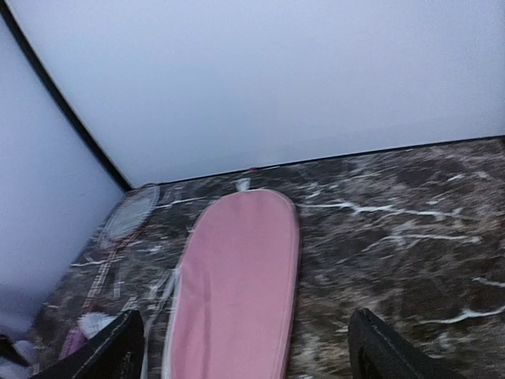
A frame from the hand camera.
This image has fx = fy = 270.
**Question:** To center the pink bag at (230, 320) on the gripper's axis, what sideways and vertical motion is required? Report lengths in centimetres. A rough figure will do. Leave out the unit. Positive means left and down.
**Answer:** 2, 23

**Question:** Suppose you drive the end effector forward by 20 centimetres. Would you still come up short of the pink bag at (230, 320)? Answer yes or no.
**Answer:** no

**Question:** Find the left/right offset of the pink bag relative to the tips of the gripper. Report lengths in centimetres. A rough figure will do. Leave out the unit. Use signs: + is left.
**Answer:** 2

